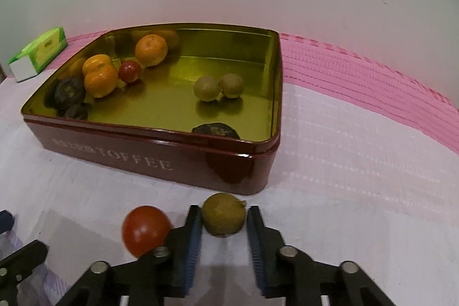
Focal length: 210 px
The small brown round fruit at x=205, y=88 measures 2 centimeters across.
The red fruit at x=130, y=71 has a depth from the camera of 20 centimeters.
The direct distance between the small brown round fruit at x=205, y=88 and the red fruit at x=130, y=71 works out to 10 centimeters.
